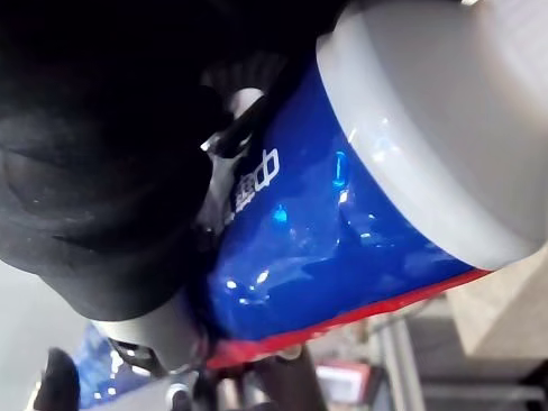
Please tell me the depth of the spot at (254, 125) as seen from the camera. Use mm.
roughly 79 millimeters
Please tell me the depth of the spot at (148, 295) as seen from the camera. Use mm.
roughly 81 millimeters
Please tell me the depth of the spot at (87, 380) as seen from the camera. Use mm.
roughly 145 millimeters
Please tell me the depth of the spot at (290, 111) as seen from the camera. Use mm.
roughly 69 millimeters
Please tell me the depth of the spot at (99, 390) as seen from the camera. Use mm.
roughly 142 millimeters
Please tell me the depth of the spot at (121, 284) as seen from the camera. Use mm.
roughly 75 millimeters
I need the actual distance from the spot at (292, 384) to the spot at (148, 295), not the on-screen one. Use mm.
roughly 98 millimeters
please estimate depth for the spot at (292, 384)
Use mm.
roughly 148 millimeters
